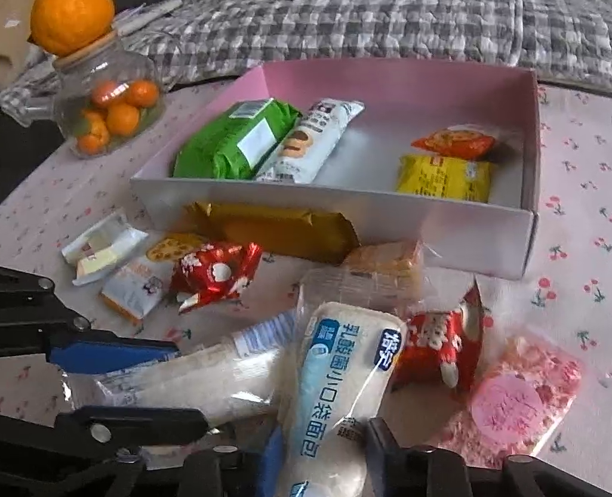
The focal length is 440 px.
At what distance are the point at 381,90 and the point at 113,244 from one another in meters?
0.254

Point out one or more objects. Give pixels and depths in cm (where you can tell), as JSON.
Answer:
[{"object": "pink open box", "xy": [527, 166]}, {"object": "yellow packet", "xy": [444, 178], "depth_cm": 24.9}, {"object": "clear-wrapped white bread packet", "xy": [199, 375]}, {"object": "green packet", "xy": [229, 142], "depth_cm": 29.6}, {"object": "pink packet", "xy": [515, 398], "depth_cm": 14.3}]

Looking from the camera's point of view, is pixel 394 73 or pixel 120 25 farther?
pixel 120 25

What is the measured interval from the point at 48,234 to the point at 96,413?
306 mm

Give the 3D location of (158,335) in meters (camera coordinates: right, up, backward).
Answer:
(-0.084, -0.047, -0.240)

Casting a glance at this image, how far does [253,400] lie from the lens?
0.172 m

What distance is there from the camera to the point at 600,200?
24.8 centimetres

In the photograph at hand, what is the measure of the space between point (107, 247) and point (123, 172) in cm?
16.0

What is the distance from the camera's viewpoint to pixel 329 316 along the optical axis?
5.85 inches

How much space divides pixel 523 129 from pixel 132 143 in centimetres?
39.3

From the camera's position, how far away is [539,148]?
220mm

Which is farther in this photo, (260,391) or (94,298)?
(94,298)

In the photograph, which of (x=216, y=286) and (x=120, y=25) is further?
(x=120, y=25)

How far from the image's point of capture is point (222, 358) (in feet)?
0.570

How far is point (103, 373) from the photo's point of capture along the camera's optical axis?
0.548ft

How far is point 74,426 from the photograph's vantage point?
0.123 m

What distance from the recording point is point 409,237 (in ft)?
0.737

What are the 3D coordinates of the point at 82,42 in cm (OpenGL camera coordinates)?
(-24.0, 23.4, -40.5)
